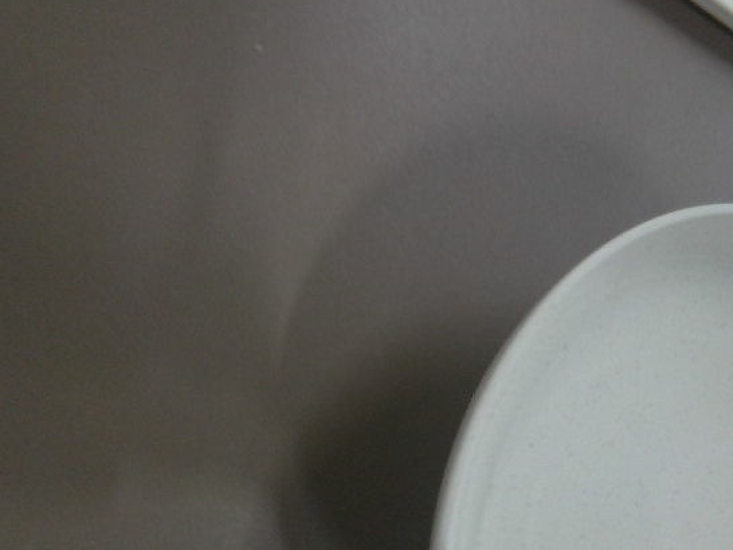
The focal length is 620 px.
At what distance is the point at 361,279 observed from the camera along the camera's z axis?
0.633 ft

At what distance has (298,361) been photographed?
18.5cm

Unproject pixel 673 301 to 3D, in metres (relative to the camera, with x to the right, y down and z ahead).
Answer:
(0.092, 0.008, 0.185)

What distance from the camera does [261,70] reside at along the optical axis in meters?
0.183

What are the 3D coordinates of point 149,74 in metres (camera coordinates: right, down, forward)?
(-0.059, -0.055, 0.171)

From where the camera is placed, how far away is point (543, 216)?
223 millimetres

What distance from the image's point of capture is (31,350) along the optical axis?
15.8 cm

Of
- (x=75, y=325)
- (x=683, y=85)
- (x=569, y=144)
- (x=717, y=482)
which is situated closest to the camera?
(x=75, y=325)

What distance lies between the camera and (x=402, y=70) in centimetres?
20.1

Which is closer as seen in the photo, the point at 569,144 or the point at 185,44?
the point at 185,44

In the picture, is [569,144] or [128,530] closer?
[128,530]

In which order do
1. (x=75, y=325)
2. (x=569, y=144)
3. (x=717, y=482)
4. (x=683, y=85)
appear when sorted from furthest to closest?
(x=683, y=85), (x=569, y=144), (x=717, y=482), (x=75, y=325)

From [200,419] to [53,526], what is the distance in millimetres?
43

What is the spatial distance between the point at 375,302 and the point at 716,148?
173mm

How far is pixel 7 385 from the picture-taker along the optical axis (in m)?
0.156

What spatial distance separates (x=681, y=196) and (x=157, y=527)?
0.226 m

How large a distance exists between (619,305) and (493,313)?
0.045 m

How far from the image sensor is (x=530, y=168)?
0.221 meters

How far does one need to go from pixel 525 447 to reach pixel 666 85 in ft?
0.549

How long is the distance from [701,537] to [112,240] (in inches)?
7.79

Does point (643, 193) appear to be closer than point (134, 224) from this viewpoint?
No

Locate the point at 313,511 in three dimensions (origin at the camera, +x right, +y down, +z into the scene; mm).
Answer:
(-15, 69, 184)

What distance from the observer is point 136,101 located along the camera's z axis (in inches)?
6.68
